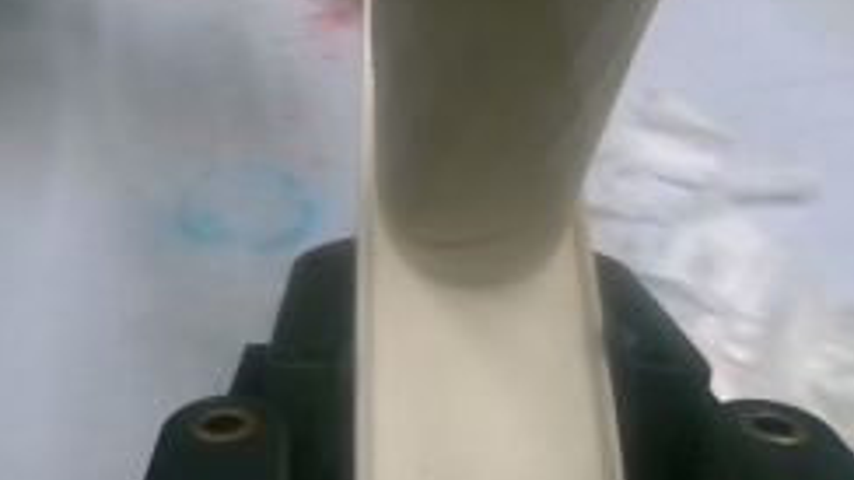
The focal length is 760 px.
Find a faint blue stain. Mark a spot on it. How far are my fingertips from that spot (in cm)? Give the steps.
Where the fingertips would meet: at (450, 342), depth ≈ 11.2 cm
Faint blue stain: at (246, 208), depth ≈ 27.7 cm
Ahead = object depth − fingertip depth = 27.7 − 11.2 = 16.5 cm
Right of the fingertips ≈ -6.1 cm
Down from the fingertips ≈ -3.6 cm
Distance = √(ahead² + right² + down²) = √(16.5² + (-6.1)² + (-3.6)²) = 18.0 cm
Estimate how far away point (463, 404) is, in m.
0.082
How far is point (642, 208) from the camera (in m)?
0.289
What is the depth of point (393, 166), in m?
0.089
